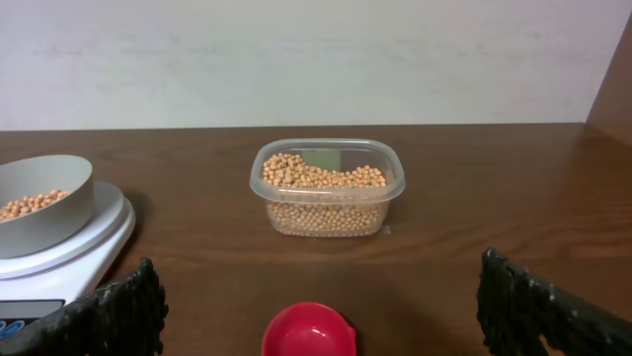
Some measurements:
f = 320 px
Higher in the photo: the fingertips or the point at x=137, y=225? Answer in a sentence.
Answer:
The point at x=137, y=225 is higher in the photo.
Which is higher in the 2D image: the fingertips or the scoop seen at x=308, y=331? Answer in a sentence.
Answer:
In the 2D image, the fingertips appear higher than the scoop seen at x=308, y=331.
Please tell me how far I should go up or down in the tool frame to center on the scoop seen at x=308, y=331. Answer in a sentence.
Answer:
Aligning the fingers with the scoop seen at x=308, y=331, as seen in the wrist camera, takes a vertical move of 0.130 m down.
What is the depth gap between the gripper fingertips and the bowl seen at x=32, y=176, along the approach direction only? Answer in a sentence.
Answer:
Along where the gripper points, the separation between its tips and the bowl seen at x=32, y=176 is 0.229 m.
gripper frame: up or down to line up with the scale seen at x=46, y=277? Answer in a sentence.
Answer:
In the end effector's frame, pointing straight at the scale seen at x=46, y=277 requires the gripper to move down.
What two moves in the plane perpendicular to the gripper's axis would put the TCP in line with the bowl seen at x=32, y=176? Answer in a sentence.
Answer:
The sideways and vertical offset from the gripper's axis to the bowl seen at x=32, y=176 is 0.297 m left and 0.067 m down.
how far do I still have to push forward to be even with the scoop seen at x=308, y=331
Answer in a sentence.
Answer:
Projected onto the approach axis, the distance from the fingertips to the scoop seen at x=308, y=331 comes to 0.094 m.
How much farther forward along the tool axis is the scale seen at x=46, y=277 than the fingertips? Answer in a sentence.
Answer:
The forward distance from the fingertips along the gripper's axis to the scale seen at x=46, y=277 is 0.143 m.
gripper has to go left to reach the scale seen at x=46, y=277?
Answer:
Yes.
